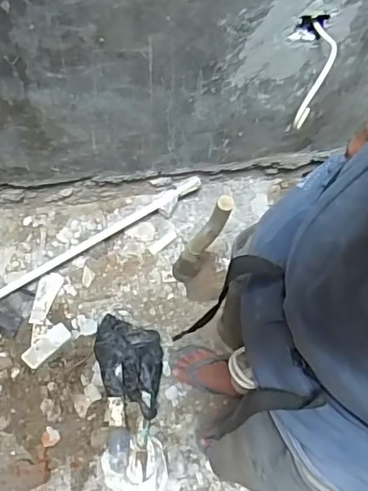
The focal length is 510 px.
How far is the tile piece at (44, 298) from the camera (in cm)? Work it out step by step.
Endpoints: (55, 272), (30, 323)
Actual span ≈ 16.9 cm
Span in the image = sqrt((55 - 30)^2 + (323 - 272)^2) = 57 px
Distance = focal length * actual span / span in the image = 510 * 16.9 / 57 = 151.2 cm
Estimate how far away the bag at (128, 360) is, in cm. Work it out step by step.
Endpoints: (146, 328), (147, 420)
Actual span ≈ 25.1 cm
Span in the image = sqrt((147 - 146)^2 + (420 - 328)^2) = 92 px
Distance = focal length * actual span / span in the image = 510 * 25.1 / 92 = 139.1 cm
